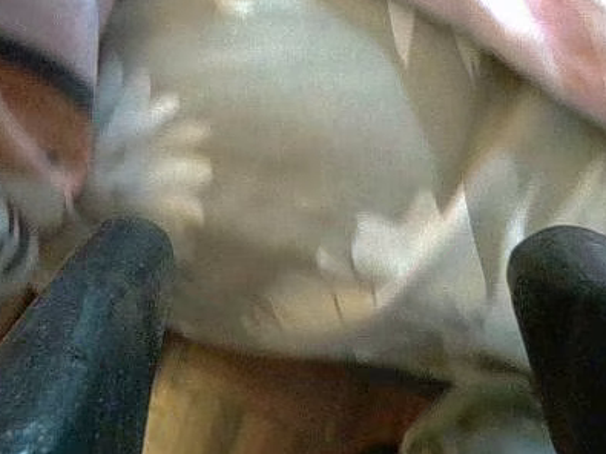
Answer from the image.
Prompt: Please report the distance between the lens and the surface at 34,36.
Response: I'd say 6.4 in.

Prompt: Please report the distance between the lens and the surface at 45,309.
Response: I'd say 2.8 in.

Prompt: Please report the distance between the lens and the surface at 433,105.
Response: I'd say 7.1 in.

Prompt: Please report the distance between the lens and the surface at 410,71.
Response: I'd say 7.1 in.

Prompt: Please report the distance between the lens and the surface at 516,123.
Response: I'd say 6.8 in.

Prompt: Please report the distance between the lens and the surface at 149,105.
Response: I'd say 7.7 in.

